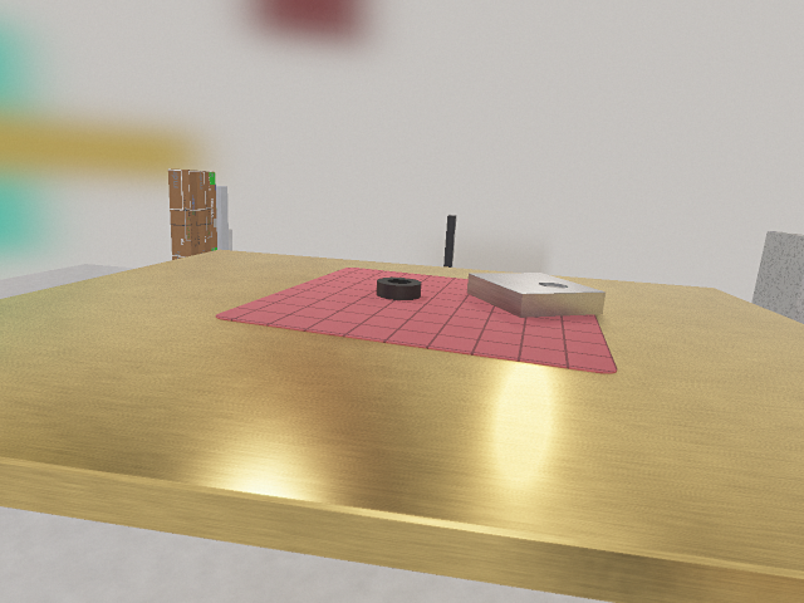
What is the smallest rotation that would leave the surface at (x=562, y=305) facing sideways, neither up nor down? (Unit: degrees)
0
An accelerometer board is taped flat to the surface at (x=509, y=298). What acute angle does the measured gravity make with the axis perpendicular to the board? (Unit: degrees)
90
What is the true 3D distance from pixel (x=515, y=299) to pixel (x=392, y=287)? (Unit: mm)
153
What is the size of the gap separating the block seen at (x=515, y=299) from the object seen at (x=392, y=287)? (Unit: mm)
75
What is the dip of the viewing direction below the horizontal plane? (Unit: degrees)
13
